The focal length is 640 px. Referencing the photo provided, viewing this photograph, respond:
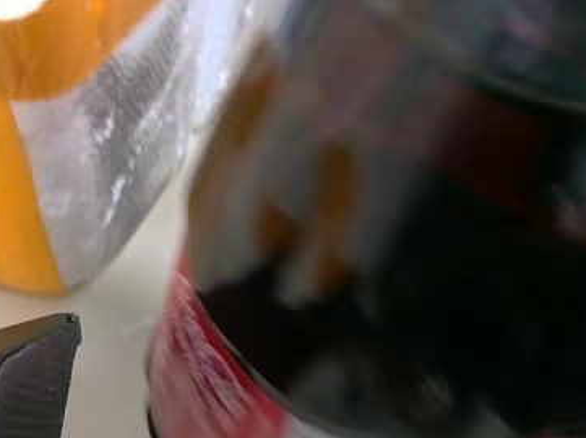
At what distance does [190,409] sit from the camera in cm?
8.1

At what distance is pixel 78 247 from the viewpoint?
0.151 m

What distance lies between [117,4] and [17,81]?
22 mm

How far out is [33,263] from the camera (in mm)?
148

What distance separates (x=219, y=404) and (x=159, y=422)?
0.020 meters

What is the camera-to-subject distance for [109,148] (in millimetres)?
138

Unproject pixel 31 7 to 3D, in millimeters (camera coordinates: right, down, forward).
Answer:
(-40, -32, 98)

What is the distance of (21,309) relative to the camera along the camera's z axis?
15.8 centimetres

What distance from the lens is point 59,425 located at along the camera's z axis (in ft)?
0.280

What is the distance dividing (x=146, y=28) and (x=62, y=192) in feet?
0.124

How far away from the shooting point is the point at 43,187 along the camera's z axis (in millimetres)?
129

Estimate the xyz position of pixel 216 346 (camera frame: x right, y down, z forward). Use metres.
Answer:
(-0.009, 0.015, 0.074)

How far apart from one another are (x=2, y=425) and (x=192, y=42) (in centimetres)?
11.3

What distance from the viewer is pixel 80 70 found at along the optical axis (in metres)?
0.113

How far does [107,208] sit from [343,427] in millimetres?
101

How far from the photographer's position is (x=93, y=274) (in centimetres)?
16.5

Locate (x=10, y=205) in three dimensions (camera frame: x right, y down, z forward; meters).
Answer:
(-0.059, -0.003, 0.131)
